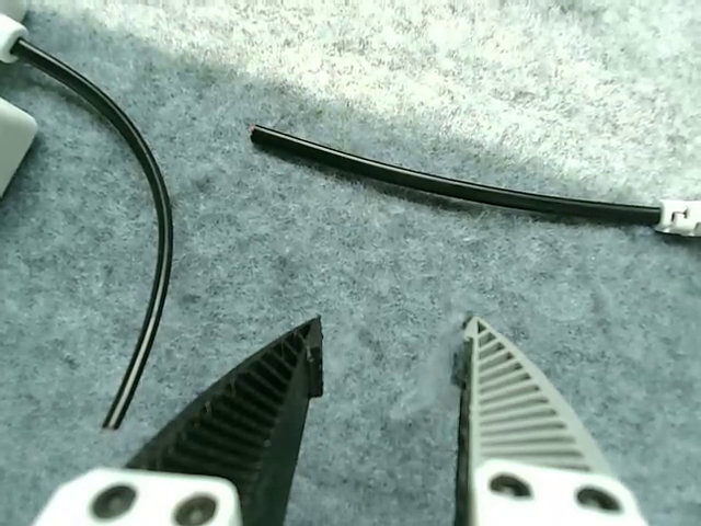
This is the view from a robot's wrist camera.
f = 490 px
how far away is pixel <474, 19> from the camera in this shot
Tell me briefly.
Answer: Maybe 15.8 centimeters.
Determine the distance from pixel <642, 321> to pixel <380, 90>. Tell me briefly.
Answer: Around 11.0 centimeters.
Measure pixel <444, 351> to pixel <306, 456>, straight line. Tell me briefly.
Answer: Estimated: 5.4 centimeters.
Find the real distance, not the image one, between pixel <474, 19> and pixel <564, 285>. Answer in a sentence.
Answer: The distance is about 8.9 centimeters.
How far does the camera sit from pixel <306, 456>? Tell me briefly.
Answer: Maybe 15.3 centimeters.
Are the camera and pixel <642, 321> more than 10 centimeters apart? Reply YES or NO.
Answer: YES
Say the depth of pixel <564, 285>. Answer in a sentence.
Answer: I'd say 15.7 centimeters.
